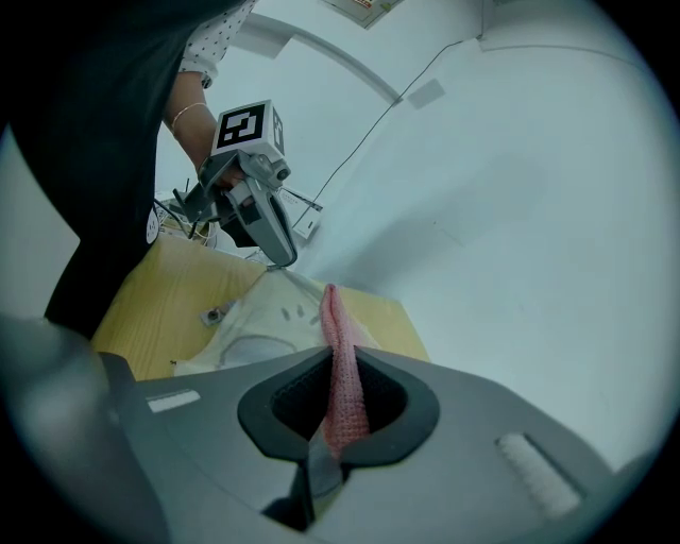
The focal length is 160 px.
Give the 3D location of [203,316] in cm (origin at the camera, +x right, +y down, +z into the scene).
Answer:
(-17.2, 6.1, 15.9)

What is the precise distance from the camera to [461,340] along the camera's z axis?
0.998 ft

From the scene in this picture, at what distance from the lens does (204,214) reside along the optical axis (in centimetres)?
14.9

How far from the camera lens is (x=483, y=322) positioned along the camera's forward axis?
0.905ft

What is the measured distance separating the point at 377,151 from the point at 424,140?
0.322 m

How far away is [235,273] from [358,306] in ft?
0.838

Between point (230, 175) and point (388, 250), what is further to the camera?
point (388, 250)

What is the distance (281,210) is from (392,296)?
1.427ft

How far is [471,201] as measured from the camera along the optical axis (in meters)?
0.361

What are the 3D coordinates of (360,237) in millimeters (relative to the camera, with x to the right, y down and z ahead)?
(91, -140, 733)

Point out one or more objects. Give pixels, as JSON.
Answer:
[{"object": "pink cloth", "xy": [343, 372]}, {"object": "umbrella", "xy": [261, 318]}]

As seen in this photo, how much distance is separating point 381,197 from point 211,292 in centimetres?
71.4

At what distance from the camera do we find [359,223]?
0.769m

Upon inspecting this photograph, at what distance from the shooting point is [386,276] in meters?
0.559

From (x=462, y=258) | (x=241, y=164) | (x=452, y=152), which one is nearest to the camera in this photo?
(x=241, y=164)

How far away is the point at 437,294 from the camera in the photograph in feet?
1.287

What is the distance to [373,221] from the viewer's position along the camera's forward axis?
695 mm

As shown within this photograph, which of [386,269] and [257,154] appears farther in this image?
[386,269]
